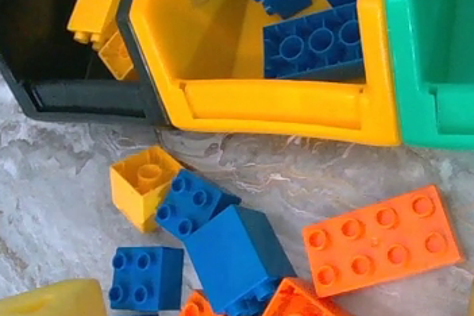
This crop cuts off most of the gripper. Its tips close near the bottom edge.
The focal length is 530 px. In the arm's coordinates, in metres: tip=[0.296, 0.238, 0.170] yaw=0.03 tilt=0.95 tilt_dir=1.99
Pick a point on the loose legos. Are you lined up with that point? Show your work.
Loose legos: pixel (246, 265)
Where the gripper would land if lowered straight down: (458, 314)
Offset right in the picture ≈ -0.082 m
Offset up in the picture ≈ 0.022 m
Picture right, in the arm's axes = (cos(yaw), sin(yaw)) = (cos(0.03), sin(0.03)) = (1.000, 0.030)
Picture up, in the arm's axes = (-sin(yaw), cos(yaw)) = (-0.030, 1.000)
Move = offset right × picture right + offset up × picture up = -0.082 × (1.000, 0.030) + 0.022 × (-0.030, 1.000) = (-0.083, 0.020) m
Goal = tip + move = (0.296, 0.238) + (-0.083, 0.020) = (0.213, 0.258) m
Length of the move = √((-0.083)² + 0.020²) = 0.085 m
Lined up (within 0.02 m)? 0.085 ≥ 0.02, so no
